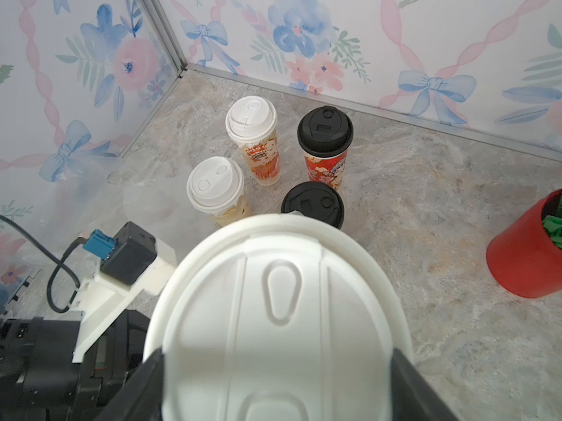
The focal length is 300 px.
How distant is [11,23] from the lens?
0.529 meters

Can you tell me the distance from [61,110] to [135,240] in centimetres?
60.8

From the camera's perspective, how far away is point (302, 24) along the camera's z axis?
0.629 meters

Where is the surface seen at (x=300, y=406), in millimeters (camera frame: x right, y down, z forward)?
(5, 49, 84)

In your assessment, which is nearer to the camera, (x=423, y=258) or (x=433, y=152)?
(x=423, y=258)

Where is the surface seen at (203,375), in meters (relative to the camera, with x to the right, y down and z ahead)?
(-0.022, 0.043, 0.087)

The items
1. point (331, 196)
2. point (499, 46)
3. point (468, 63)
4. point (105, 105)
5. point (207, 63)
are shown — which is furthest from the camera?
point (207, 63)

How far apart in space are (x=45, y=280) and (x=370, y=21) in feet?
2.689

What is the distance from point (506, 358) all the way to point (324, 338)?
531 mm

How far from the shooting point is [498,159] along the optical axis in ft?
1.969

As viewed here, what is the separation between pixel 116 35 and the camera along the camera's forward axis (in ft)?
2.334

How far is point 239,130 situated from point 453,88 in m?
0.443

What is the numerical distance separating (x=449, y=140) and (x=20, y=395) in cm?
73.4

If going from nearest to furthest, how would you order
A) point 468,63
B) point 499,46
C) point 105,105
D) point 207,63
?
point 499,46, point 468,63, point 105,105, point 207,63

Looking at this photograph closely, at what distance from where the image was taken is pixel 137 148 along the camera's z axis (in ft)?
2.474

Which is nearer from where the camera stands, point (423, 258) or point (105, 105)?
point (423, 258)

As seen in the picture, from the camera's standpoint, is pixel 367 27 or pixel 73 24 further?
pixel 73 24

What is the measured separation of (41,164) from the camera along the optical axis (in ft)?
2.137

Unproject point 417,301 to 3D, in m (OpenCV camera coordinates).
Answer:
(0.232, 0.143, 0.517)

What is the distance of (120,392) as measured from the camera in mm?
78

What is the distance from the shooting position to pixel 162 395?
88 millimetres

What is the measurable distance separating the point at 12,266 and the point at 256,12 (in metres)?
0.747

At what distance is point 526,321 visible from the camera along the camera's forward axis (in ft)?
1.579
